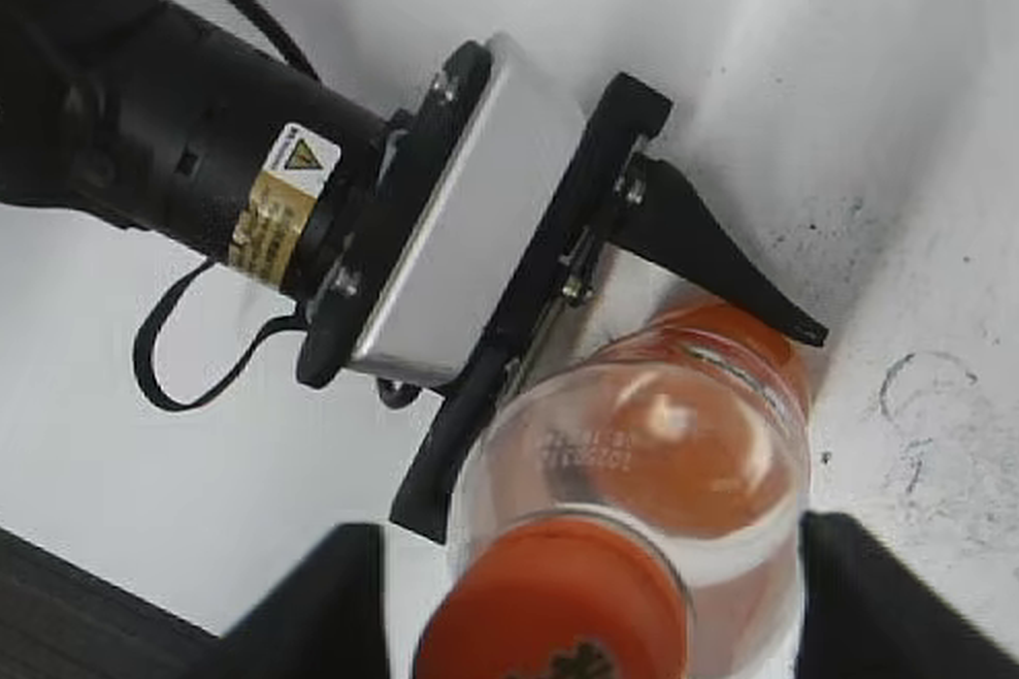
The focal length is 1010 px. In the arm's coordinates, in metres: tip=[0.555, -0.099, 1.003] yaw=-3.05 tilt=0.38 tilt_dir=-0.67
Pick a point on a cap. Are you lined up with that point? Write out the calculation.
Cap: pixel (549, 669)
Spot straight below the gripper: (593, 600)
Gap right in the image: about 0.000 m
Gap up in the image: about -0.001 m
Image right, in the arm's axes = (cos(yaw), sin(yaw)) = (cos(-3.05), sin(-3.05)) = (-0.996, -0.091)
Image up, in the arm's axes = (-sin(yaw), cos(yaw)) = (0.091, -0.996)
Move = gap right * image right + gap up * image up = 0.000 * (-0.996, -0.091) + (-0.001) * (0.091, -0.996) = (0.000, 0.001) m
Target = tip + move = (0.555, -0.099) + (0.000, 0.001) = (0.555, -0.098) m
Length of the move = sqrt(0.000^2 + 0.001^2) = 0.001 m
Lined up (within 0.02 m)? 0.001 < 0.02, so yes
